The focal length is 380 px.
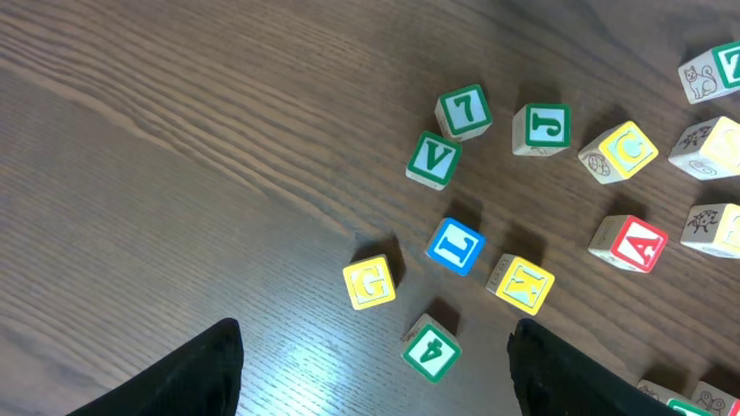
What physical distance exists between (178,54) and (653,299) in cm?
41.4

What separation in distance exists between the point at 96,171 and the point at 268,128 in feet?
0.484

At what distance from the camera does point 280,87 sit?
0.980ft

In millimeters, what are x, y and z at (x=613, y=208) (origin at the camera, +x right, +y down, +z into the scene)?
(179, 0, 277)

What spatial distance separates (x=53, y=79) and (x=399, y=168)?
0.981ft

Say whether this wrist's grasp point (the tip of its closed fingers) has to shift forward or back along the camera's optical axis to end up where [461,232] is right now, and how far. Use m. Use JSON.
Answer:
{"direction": "forward", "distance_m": 0.158}

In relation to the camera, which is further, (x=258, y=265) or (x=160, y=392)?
(x=258, y=265)

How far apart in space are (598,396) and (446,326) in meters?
0.228

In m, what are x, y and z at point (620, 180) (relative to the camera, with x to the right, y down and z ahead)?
(0.185, -0.021, 0.278)

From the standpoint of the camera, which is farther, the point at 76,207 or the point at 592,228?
the point at 76,207

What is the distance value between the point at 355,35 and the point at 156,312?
27.0cm

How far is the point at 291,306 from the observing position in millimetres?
288

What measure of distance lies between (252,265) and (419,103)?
18.0 centimetres

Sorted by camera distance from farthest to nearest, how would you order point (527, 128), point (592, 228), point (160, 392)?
point (592, 228) → point (527, 128) → point (160, 392)

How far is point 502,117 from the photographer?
0.286 metres

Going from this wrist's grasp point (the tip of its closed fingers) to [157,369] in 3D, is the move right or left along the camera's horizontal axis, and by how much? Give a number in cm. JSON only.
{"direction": "left", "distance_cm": 3.8}

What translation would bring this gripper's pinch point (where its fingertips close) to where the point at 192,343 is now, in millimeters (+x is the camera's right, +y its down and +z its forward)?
(-37, -5, -17)

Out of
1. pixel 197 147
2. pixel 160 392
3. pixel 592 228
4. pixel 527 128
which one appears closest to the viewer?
pixel 160 392

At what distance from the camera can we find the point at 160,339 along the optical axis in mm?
293

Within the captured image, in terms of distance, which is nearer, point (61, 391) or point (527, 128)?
point (527, 128)

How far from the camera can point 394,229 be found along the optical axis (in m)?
0.286

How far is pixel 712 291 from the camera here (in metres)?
0.269

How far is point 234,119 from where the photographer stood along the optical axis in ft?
0.982

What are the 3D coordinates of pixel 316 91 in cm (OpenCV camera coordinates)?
(-4.4, -9.2, 29.7)

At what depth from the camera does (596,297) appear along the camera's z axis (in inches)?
10.80

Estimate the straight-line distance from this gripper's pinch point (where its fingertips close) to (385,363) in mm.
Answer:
204

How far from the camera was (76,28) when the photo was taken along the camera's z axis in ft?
1.027
